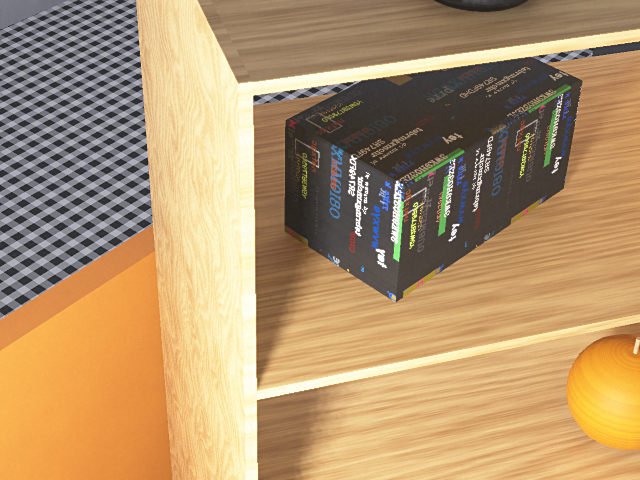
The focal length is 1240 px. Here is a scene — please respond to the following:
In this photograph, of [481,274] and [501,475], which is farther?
[501,475]

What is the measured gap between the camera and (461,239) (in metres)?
0.59

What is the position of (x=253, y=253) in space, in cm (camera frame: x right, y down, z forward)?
(-2.5, 0.5, 47.6)

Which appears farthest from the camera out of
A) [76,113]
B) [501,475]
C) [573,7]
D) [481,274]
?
[76,113]

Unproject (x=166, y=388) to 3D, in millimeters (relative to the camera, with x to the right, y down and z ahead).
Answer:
(-100, 97, 807)

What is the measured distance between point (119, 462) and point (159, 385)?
0.06 meters

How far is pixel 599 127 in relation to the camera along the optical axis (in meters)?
0.69

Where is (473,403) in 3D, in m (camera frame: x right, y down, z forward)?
(0.090, 0.096, 0.729)

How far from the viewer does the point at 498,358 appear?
2.493 feet

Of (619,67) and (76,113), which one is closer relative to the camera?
(619,67)

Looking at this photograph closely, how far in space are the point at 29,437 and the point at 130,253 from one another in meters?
0.12

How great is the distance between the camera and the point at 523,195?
61.2 centimetres

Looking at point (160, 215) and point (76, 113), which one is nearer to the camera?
point (160, 215)

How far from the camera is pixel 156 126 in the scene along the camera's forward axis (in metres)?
0.65

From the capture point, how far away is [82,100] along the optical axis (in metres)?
2.58

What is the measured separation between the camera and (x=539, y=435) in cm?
71.0

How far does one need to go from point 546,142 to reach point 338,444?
0.703 feet

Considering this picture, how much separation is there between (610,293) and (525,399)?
0.558ft

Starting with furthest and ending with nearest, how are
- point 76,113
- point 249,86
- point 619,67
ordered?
point 76,113 → point 619,67 → point 249,86

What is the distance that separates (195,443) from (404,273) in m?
0.21

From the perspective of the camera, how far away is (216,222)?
517mm

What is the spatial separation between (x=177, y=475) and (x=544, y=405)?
0.26 metres

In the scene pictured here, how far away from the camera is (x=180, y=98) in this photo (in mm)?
554
